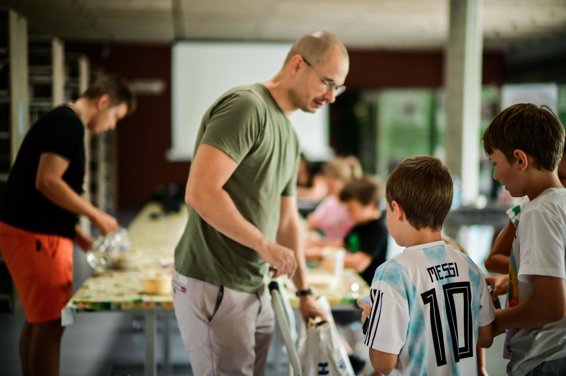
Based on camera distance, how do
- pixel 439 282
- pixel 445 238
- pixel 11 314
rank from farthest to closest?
pixel 11 314 > pixel 445 238 > pixel 439 282

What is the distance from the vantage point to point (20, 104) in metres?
3.82

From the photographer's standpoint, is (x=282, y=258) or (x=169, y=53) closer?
(x=282, y=258)

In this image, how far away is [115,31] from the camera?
820cm

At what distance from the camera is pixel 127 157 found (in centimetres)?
948

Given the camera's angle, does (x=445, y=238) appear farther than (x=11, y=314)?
No

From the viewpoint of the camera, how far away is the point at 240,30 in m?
7.95

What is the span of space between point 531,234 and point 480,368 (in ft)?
1.63

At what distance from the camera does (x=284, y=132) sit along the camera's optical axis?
1.48 metres

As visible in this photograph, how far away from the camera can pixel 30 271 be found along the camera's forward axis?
1.95 metres

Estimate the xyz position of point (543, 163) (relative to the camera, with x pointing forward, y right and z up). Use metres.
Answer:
(1.09, 0.57, 0.05)

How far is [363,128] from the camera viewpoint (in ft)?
32.0

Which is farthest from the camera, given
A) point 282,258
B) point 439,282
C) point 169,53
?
point 169,53

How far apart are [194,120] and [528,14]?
5102mm

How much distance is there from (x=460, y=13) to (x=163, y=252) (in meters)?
3.78

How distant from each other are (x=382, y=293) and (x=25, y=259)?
1.53 m

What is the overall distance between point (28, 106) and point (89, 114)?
241 centimetres

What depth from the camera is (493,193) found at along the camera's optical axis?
9.39m

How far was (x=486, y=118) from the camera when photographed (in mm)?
9875

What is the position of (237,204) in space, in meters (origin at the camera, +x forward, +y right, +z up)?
(1.40, -0.13, -0.05)

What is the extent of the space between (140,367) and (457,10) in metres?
4.27

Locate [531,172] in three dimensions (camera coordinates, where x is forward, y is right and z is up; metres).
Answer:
(1.10, 0.55, 0.03)

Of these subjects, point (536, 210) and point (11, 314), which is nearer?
point (536, 210)
